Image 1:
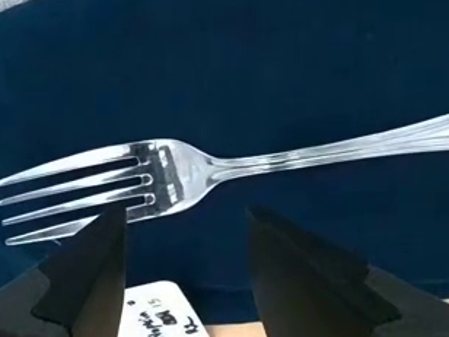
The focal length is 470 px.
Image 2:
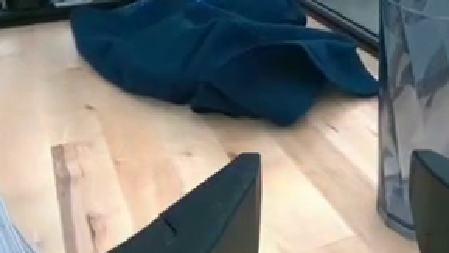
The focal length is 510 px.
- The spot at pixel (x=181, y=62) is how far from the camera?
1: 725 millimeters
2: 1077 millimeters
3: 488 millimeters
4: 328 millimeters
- 3
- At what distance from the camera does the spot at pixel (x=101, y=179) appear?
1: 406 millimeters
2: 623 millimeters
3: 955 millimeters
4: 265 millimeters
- 1
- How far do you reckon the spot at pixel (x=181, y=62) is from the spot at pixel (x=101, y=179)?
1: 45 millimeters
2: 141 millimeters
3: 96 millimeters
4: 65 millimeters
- 2
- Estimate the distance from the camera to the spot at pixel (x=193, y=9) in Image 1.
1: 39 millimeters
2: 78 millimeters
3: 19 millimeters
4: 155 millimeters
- 4
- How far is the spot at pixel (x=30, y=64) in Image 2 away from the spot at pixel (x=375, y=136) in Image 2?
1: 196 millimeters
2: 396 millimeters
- 2
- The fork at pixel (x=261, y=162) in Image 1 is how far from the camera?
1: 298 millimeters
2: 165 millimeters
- 2
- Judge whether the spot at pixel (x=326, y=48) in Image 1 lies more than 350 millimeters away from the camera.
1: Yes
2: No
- 2
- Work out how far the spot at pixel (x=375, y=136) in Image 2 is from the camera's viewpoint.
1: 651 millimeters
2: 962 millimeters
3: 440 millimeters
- 3
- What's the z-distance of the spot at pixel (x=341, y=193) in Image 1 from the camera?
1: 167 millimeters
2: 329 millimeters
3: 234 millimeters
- 1
